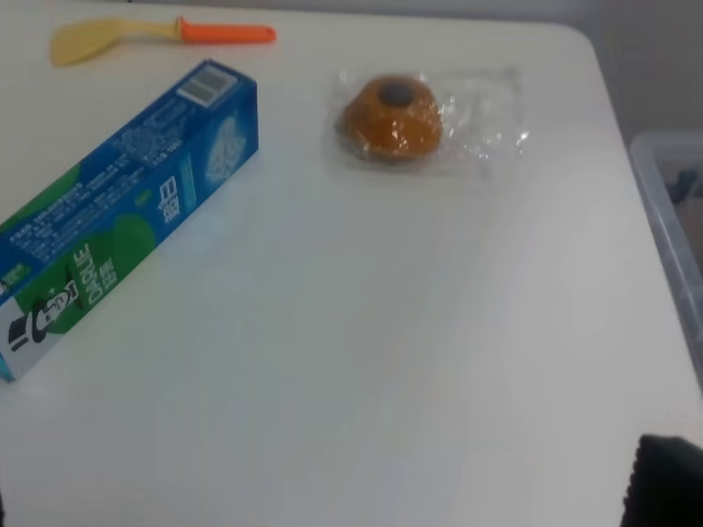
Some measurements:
1. Measure the gap from the fingertips to the blue toothpaste box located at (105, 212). (Unit: cm) Roughly is fine. Answer in JSON.
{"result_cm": 34}
